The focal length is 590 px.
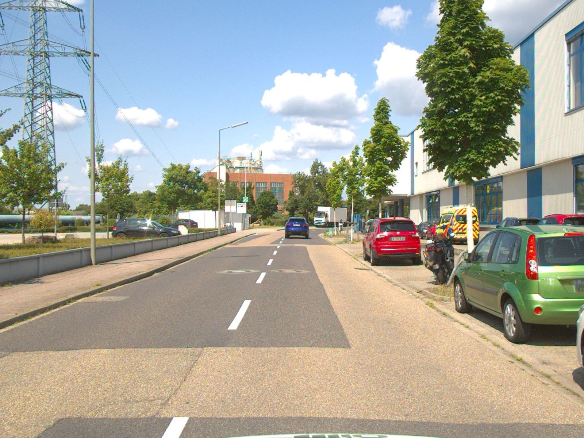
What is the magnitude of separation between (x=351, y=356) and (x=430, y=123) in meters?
6.91

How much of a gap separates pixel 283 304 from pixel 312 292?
2.09m

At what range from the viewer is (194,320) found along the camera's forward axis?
9130mm

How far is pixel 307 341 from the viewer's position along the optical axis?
7555mm

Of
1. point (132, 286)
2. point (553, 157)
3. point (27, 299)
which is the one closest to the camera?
point (27, 299)

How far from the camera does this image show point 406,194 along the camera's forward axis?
66.2 metres

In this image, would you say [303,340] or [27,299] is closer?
[303,340]

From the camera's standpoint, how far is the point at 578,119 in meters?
24.7

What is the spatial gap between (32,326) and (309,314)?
4332 millimetres

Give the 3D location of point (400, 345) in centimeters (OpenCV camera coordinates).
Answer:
(142, 156, 762)

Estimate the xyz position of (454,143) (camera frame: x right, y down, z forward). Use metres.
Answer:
(3.40, -1.51, 12.22)

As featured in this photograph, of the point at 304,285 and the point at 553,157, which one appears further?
the point at 553,157

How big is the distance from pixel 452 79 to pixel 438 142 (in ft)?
4.26

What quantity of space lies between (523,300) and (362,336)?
83.9 inches

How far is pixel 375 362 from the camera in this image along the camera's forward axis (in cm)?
652

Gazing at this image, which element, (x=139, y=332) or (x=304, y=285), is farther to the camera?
(x=304, y=285)

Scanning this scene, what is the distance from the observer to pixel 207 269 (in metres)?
19.3

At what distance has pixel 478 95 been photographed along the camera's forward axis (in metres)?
11.7

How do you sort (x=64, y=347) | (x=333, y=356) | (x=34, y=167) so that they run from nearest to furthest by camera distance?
1. (x=333, y=356)
2. (x=64, y=347)
3. (x=34, y=167)

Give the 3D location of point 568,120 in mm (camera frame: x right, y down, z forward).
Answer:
(12197, -4136, 25655)

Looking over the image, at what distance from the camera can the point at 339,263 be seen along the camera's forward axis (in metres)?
22.4

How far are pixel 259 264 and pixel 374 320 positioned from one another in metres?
12.7

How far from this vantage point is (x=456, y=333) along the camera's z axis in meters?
8.44
